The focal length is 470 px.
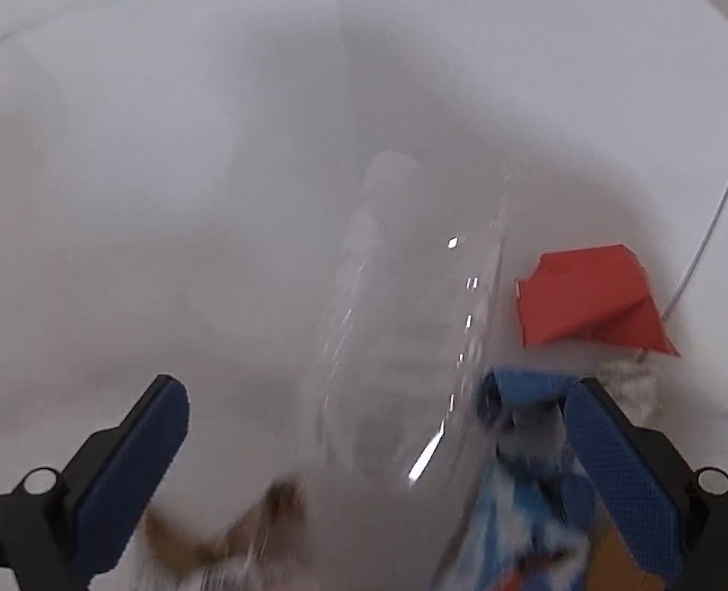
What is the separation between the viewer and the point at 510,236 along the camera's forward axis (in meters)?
0.209

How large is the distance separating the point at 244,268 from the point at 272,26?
18.4 centimetres

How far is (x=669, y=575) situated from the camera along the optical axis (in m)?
0.056

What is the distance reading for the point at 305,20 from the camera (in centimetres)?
27.9

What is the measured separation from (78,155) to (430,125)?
0.219 m

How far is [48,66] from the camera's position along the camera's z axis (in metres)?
0.294

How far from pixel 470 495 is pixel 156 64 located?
320 mm

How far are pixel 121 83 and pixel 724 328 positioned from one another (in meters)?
0.398

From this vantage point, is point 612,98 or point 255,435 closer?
point 255,435

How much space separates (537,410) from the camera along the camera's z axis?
15.7cm

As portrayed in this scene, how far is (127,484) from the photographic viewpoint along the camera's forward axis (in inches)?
3.07

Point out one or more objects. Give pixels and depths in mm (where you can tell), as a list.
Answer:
- folded red paper (589, 296): 172 mm
- clear plastic bottle (406, 312)
- blue wrapper (499, 569): 129 mm

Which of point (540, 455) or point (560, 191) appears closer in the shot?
point (540, 455)

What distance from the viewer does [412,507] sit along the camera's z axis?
0.554 feet

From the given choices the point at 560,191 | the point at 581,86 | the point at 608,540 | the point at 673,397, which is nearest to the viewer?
the point at 608,540

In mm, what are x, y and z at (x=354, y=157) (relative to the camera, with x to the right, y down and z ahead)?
(-5, -70, 231)

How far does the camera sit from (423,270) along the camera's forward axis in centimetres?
20.6

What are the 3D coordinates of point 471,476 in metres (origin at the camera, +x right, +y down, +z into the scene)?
(0.042, 0.072, 0.172)
